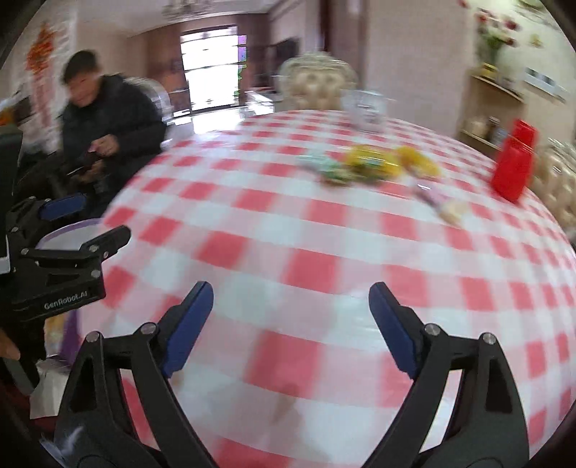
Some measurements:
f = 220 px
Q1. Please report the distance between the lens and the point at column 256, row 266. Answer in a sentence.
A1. The camera sees the point at column 256, row 266 at a depth of 0.24 m.

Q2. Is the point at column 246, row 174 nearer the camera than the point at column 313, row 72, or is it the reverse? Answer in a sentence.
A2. Comparing the point at column 246, row 174 and the point at column 313, row 72, the smaller distance from the camera belongs to the point at column 246, row 174.

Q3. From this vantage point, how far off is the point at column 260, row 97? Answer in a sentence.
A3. The depth of the point at column 260, row 97 is 3.07 m.

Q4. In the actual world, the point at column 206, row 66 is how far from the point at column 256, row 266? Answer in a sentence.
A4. Measured point to point, the point at column 206, row 66 and the point at column 256, row 266 are 5.12 m apart.

